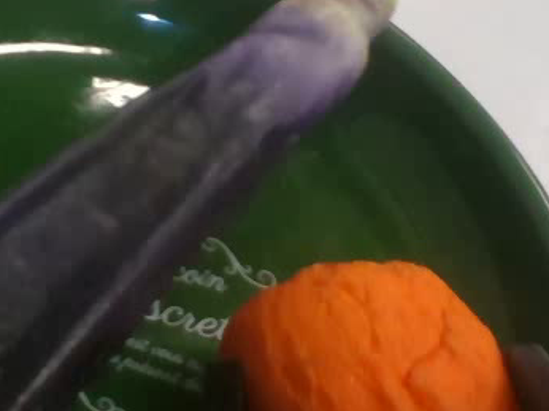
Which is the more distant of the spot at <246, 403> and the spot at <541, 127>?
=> The spot at <541, 127>.
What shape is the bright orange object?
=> It is roughly round, with a lumpy, creased surface.
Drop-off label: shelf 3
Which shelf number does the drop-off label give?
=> The label gives shelf 3.
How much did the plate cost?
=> Can't tell from the photo.
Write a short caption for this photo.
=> Items on a green plate
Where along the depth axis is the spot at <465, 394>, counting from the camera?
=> 0.164 m.
